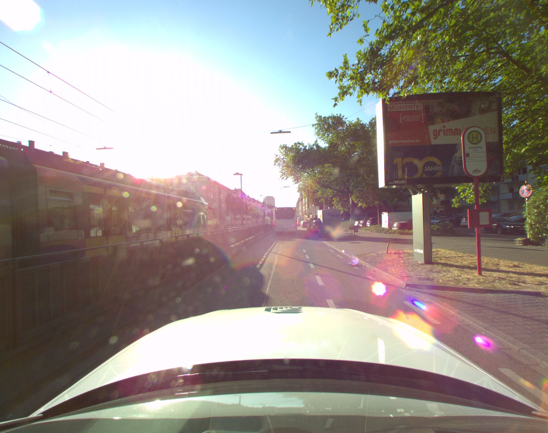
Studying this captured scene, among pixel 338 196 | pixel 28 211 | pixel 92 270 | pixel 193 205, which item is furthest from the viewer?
pixel 338 196

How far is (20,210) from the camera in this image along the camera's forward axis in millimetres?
4993

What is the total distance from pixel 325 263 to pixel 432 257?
3.75 m

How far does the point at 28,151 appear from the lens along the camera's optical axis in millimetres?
5398

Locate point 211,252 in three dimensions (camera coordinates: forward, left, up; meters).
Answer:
(8.64, 2.33, -1.31)

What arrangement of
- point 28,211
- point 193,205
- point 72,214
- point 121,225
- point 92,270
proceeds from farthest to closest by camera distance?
1. point 193,205
2. point 121,225
3. point 72,214
4. point 28,211
5. point 92,270

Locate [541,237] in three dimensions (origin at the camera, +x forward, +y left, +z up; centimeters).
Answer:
(968, -1170, -90)

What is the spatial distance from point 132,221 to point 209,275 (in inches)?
155

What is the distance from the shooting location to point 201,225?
15.6 meters

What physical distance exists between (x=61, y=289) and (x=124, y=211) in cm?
551

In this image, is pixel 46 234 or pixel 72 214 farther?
pixel 72 214

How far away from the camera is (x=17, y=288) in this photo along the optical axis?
2.55 metres

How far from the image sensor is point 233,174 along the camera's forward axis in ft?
51.9

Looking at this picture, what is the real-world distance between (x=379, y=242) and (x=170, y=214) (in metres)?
12.3

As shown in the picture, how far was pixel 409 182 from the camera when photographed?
7.16 meters

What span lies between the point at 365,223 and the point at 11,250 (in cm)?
3124

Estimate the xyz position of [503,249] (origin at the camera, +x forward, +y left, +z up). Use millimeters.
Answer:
(9413, -9692, -1379)

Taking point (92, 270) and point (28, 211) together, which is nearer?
point (92, 270)

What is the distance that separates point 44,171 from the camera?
18.0 ft

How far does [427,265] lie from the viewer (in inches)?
267

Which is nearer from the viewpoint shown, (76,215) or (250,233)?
(76,215)

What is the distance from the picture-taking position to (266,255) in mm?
10143

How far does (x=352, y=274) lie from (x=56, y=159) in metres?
8.31
